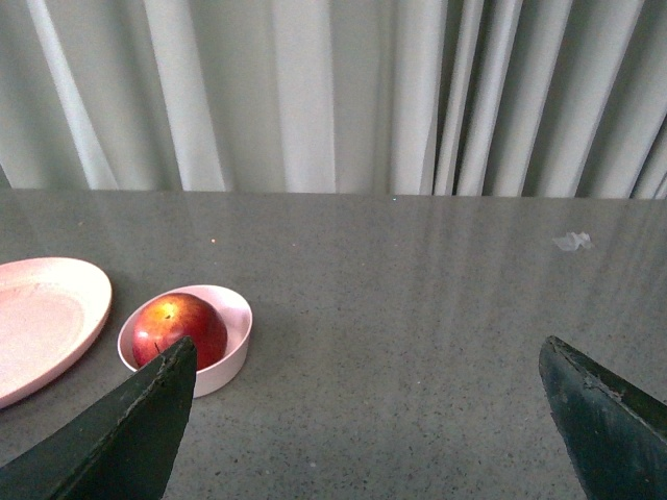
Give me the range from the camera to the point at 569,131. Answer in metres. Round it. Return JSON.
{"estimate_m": 0.64}

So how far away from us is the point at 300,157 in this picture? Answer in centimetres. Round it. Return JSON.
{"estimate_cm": 71}

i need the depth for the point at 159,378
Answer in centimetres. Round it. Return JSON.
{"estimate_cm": 8}

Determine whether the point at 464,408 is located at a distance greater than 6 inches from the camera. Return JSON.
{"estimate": true}

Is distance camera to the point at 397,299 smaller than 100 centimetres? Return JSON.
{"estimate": true}

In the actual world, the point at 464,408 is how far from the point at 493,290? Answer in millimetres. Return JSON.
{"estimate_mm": 187}

